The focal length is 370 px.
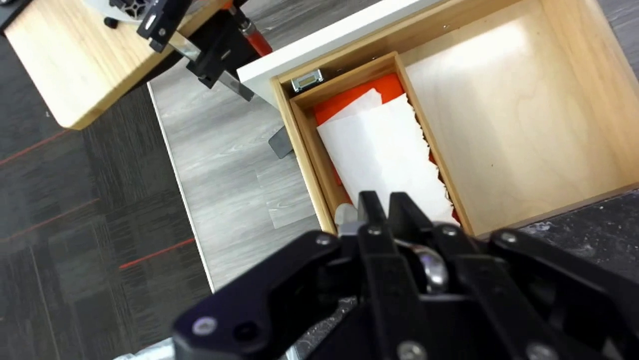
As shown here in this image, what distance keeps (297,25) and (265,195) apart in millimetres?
642

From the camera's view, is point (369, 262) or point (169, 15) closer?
point (369, 262)

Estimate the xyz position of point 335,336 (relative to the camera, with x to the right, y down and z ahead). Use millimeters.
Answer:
(3, 36, 85)

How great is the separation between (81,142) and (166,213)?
0.512 metres

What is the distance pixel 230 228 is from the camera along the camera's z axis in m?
1.338

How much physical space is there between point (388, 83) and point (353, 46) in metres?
0.081

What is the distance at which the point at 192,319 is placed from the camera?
86 millimetres

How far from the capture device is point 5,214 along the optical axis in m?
1.609

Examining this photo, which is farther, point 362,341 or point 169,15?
point 169,15

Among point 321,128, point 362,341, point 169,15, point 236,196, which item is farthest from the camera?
point 236,196

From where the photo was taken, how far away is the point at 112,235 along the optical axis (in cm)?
147.8

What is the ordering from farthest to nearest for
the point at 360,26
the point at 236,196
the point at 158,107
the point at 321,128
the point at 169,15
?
the point at 158,107 > the point at 236,196 > the point at 321,128 > the point at 360,26 > the point at 169,15

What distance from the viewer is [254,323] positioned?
0.285 feet

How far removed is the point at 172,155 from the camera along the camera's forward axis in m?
1.407

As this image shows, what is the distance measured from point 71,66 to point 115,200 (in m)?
1.195

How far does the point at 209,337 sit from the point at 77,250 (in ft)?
5.775

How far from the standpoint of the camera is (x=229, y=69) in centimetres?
50.9

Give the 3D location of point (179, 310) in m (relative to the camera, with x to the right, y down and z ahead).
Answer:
(-0.535, 0.486, 1.381)

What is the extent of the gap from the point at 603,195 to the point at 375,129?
0.265 meters

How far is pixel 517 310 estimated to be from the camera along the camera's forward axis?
8.2 cm

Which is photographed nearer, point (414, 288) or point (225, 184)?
point (414, 288)

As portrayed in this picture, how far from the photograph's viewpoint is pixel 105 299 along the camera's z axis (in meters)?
1.469

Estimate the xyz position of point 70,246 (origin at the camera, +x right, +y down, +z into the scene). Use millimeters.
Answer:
(-1048, 271, 1529)
